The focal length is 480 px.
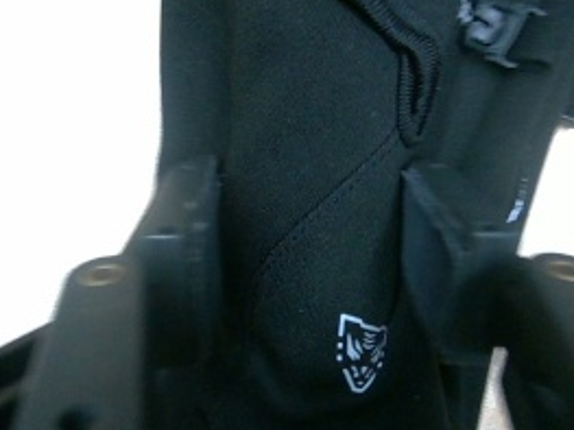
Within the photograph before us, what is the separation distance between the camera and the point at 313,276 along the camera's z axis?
9.5 centimetres

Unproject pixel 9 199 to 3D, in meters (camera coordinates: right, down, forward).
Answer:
(-0.072, -0.004, 0.121)

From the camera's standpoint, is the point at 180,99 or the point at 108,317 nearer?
the point at 108,317

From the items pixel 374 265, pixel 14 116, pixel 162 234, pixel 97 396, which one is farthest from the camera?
pixel 14 116

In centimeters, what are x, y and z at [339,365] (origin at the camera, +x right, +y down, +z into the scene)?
(1.1, 3.2, 10.1)

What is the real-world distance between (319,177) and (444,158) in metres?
0.032

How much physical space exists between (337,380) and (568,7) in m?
0.094

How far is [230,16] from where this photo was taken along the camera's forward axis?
0.094m

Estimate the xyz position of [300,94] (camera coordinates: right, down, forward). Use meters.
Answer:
(0.002, -0.023, 0.092)

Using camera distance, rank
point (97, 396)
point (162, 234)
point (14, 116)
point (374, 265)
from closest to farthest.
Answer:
point (97, 396) < point (162, 234) < point (374, 265) < point (14, 116)

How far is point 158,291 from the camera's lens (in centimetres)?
7.7

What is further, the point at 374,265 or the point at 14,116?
the point at 14,116

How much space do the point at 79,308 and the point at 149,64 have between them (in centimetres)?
8.3

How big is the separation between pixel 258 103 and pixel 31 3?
7.8 cm

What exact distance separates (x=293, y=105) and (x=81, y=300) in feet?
0.172

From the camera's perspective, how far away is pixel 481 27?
0.100m

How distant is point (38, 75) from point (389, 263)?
0.336 feet

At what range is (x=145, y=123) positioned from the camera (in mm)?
124

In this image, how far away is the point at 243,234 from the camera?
0.097m

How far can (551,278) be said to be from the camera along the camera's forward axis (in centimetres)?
6.8

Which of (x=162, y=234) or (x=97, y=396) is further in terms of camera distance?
(x=162, y=234)

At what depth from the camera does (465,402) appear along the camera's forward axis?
11.2 centimetres

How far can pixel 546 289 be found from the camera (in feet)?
0.217
